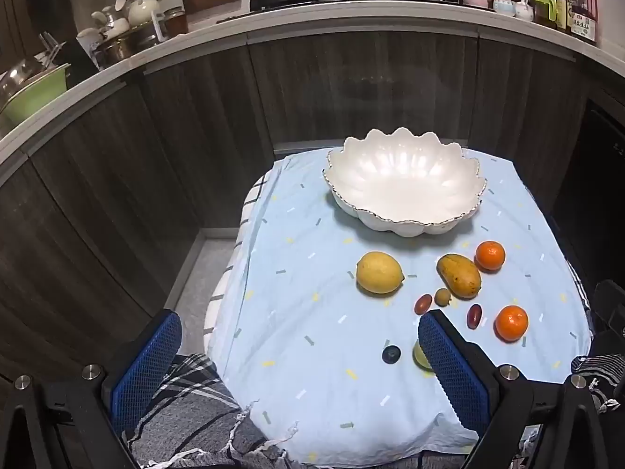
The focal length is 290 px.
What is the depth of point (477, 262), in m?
0.372
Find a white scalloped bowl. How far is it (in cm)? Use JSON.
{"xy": [408, 185], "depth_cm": 52.0}
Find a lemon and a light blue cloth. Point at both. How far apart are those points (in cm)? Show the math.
Lemon: at (379, 274), depth: about 34.6 cm
Light blue cloth: at (299, 339), depth: about 34.1 cm
Difference in the image plane: about 12.9 cm
Depth difference = 34.6 - 34.1 = 0.5 cm
Total distance = sqrt(difference in the image plane^2 + depth difference^2) = sqrt(12.9^2 + 0.5^2) = 12.9 cm
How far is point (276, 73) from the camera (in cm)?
66.9
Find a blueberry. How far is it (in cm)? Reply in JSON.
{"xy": [390, 354], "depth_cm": 30.0}
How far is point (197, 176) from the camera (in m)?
0.952
